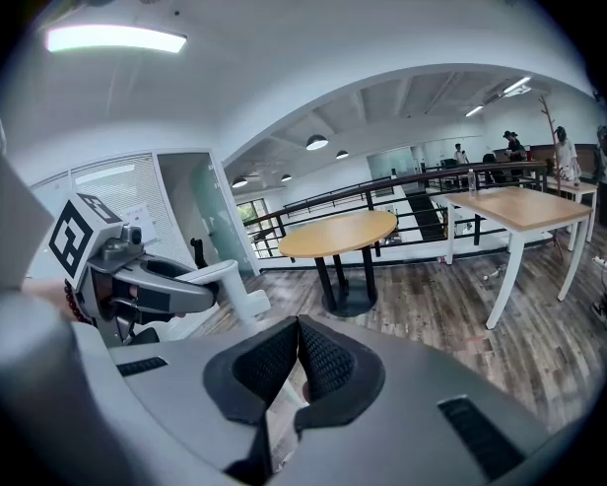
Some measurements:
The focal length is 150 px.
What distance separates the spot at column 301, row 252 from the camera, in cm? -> 92.0 cm
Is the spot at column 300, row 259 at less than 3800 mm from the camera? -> Yes
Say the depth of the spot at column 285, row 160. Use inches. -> 238.5 in
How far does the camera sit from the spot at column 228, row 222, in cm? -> 236.4 cm
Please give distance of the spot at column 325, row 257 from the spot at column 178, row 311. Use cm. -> 228.0 cm
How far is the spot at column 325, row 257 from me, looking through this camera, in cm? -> 233.6 cm
